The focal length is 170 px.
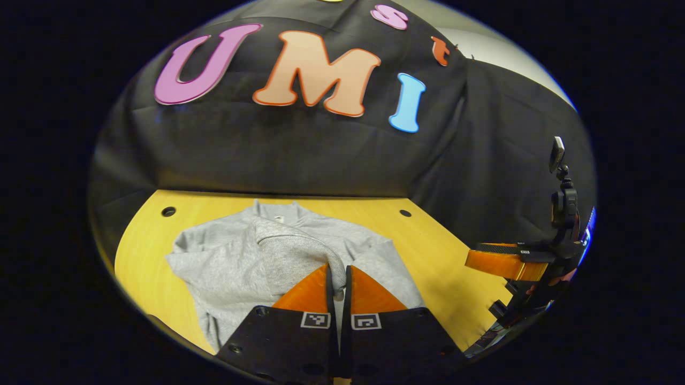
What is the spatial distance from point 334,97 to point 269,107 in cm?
17.5

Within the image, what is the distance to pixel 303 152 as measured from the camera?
468 millimetres

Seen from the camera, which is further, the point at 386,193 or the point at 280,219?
the point at 386,193

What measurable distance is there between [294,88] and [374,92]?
236 mm

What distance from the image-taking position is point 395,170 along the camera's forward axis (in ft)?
2.061

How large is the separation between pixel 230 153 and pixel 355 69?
0.440 metres

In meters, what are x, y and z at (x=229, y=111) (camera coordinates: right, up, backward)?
(-0.286, 0.246, -0.314)

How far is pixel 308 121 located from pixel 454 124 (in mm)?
636

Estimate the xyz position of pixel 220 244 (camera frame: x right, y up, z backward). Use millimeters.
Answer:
(-244, -109, -265)

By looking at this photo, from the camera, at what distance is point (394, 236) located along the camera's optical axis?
0.481 m

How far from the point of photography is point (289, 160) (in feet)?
1.532

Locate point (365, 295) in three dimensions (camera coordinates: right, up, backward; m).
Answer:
(0.014, -0.071, -0.091)

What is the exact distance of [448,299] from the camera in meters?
0.275

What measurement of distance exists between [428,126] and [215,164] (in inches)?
29.86

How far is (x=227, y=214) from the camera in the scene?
0.389 m

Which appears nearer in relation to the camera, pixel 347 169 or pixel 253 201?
pixel 253 201

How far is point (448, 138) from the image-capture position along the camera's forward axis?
0.623 meters

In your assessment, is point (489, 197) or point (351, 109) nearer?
point (351, 109)

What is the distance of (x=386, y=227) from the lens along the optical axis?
1.688 feet

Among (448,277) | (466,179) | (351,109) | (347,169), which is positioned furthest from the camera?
(466,179)

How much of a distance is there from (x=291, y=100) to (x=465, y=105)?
29.65 inches

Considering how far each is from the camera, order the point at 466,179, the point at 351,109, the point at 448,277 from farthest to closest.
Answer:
the point at 466,179 → the point at 351,109 → the point at 448,277

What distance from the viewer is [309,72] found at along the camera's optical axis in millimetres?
323
